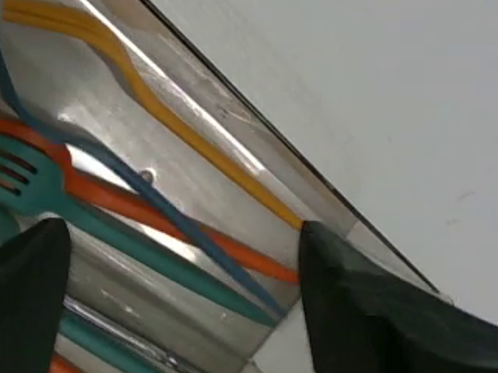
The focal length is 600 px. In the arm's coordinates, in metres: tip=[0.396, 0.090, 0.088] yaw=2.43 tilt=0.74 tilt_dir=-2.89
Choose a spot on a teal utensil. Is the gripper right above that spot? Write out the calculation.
Teal utensil: at (25, 184)
Spot straight below the gripper: (80, 148)
Error right in the image ≈ -0.021 m
Error up in the image ≈ -0.009 m
Image right, in the arm's axes = (cos(yaw), sin(yaw)) = (cos(2.43), sin(2.43)) = (-0.757, 0.653)
Image up, in the arm's axes = (-sin(yaw), cos(yaw)) = (-0.653, -0.757)
Move = error right × image right + error up × image up = -0.021 × (-0.757, 0.653) + (-0.009) × (-0.653, -0.757) = (0.022, -0.007) m
Target = tip + move = (0.396, 0.090) + (0.022, -0.007) = (0.418, 0.083) m
Length of the move = √(0.022² + (-0.007)²) = 0.023 m
Lined up (within 0.02 m)? 0.023 ≥ 0.02, so no
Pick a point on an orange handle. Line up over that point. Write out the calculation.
Orange handle: at (84, 187)
Spot straight below the gripper: (80, 148)
Error right in the image ≈ 0.001 m
Error up in the image ≈ -0.015 m
Image right, in the arm's axes = (cos(yaw), sin(yaw)) = (cos(2.43), sin(2.43)) = (-0.757, 0.653)
Image up, in the arm's axes = (-sin(yaw), cos(yaw)) = (-0.653, -0.757)
Move = error right × image right + error up × image up = 0.001 × (-0.757, 0.653) + (-0.015) × (-0.653, -0.757) = (0.009, 0.012) m
Target = tip + move = (0.396, 0.090) + (0.009, 0.012) = (0.405, 0.102) m
Length of the move = √(0.009² + 0.012²) = 0.015 m
Lined up already (within 0.02 m)? 0.015 < 0.02, so yes
